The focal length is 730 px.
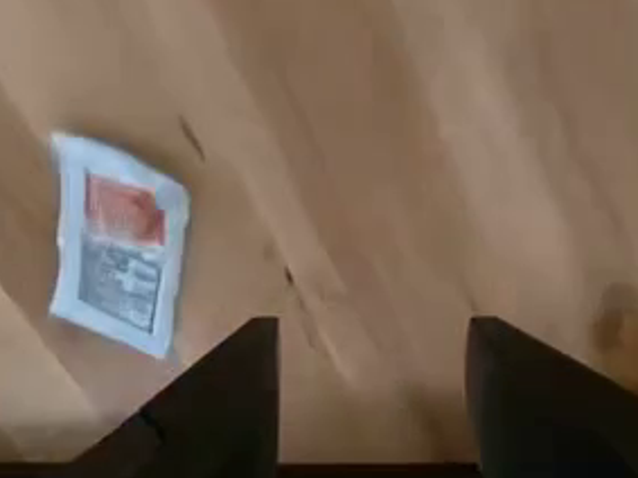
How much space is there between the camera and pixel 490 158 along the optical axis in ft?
0.42

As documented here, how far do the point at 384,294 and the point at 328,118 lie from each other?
0.132ft

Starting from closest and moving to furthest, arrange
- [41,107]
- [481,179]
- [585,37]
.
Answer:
[585,37]
[481,179]
[41,107]

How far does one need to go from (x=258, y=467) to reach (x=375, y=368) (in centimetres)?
8.5

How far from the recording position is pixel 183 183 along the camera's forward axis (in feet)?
0.51

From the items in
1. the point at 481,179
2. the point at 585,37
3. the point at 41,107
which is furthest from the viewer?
the point at 41,107

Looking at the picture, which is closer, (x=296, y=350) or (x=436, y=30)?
(x=436, y=30)

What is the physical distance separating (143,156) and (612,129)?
92 mm

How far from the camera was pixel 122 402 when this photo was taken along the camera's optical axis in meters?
0.21

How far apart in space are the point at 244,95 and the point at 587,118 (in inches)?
2.38

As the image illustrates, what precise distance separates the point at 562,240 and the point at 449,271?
22 mm

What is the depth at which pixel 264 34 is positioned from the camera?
128mm

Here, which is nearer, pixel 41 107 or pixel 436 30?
pixel 436 30

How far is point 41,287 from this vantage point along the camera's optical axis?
18.6 centimetres

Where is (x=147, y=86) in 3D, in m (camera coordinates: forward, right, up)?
(0.143, -0.034, 0.030)

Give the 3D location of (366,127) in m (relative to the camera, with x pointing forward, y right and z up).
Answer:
(0.132, 0.008, 0.020)

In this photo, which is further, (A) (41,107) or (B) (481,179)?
(A) (41,107)

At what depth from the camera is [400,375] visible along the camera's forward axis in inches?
6.54

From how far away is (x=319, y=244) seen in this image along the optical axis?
149mm

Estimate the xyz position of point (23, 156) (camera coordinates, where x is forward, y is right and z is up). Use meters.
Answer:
(0.163, -0.067, 0.019)

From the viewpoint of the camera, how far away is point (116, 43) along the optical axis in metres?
0.14

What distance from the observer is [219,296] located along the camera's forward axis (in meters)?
0.17
